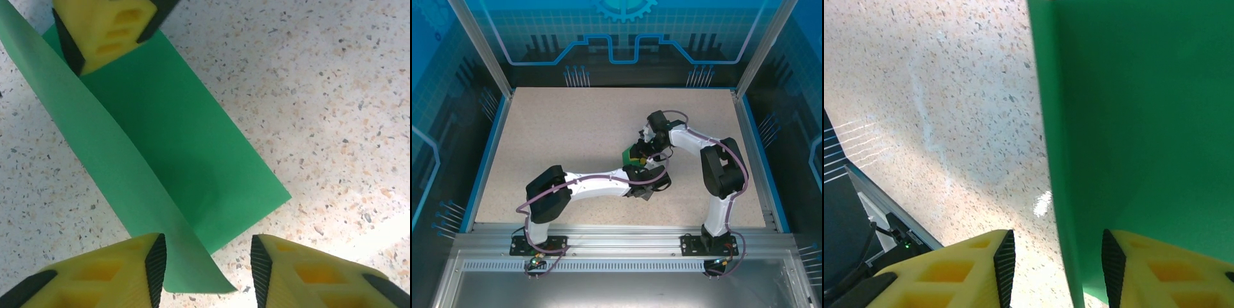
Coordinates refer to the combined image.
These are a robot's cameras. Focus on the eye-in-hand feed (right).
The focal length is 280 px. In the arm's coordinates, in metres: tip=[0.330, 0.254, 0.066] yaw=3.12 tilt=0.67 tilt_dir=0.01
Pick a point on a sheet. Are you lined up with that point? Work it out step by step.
Sheet: at (1161, 106)
Where the gripper would land if it went straight down: (1131, 168)
Offset right in the picture ≈ 0.008 m
Offset up in the picture ≈ 0.032 m
Picture right, in the arm's axes = (cos(yaw), sin(yaw)) = (cos(3.12), sin(3.12)) = (-1.000, 0.022)
Picture up, in the arm's axes = (-sin(yaw), cos(yaw)) = (-0.022, -1.000)
Move = offset right * picture right + offset up * picture up = 0.008 * (-1.000, 0.022) + 0.032 * (-0.022, -1.000) = (-0.009, -0.032) m
New position = tip + move = (0.330, 0.254) + (-0.009, -0.032) = (0.321, 0.222) m
Length of the move = sqrt((-0.009)^2 + (-0.032)^2) = 0.033 m
Lined up (within 0.02 m)? 0.033 >= 0.02, so no
